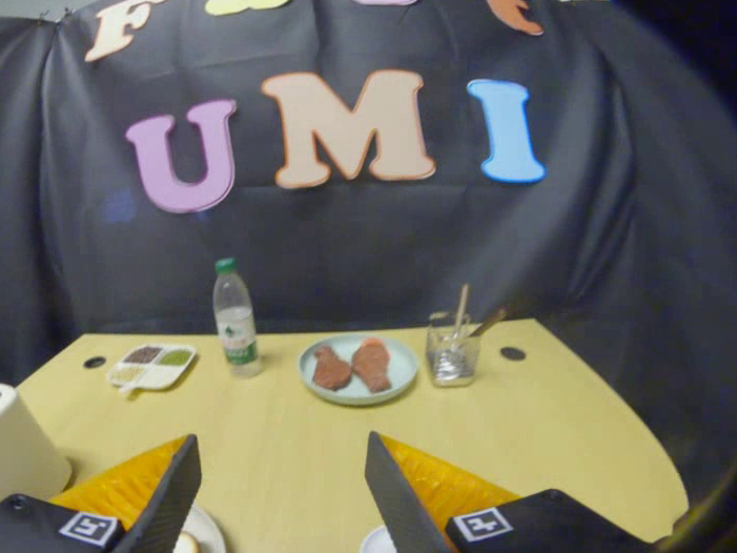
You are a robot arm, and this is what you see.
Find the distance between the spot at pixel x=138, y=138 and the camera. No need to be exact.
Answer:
66 cm
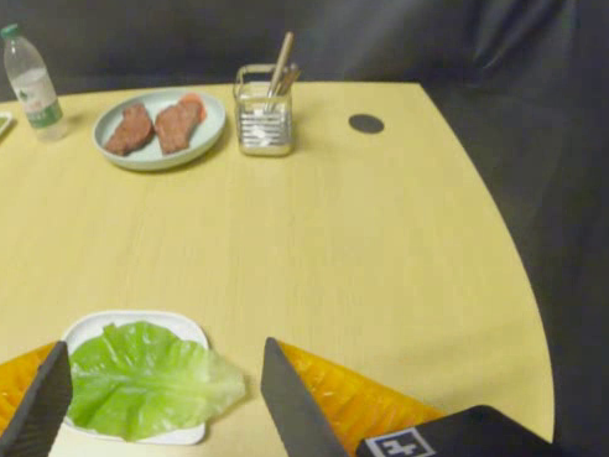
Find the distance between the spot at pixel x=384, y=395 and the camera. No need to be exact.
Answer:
12 cm
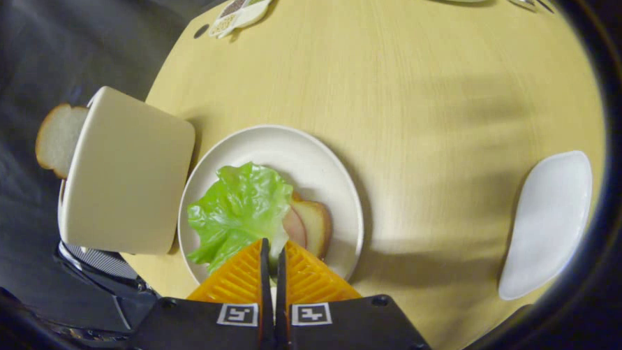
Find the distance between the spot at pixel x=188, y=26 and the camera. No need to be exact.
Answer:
51 cm
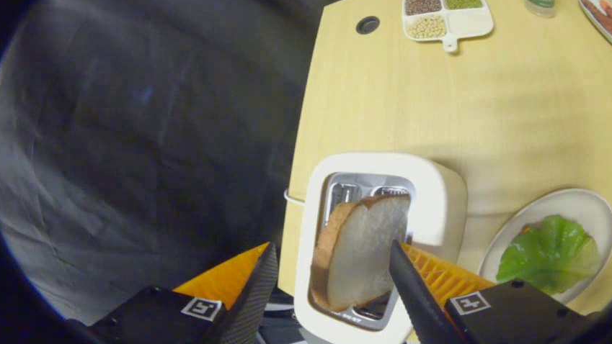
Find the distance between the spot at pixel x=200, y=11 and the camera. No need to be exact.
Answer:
40 cm
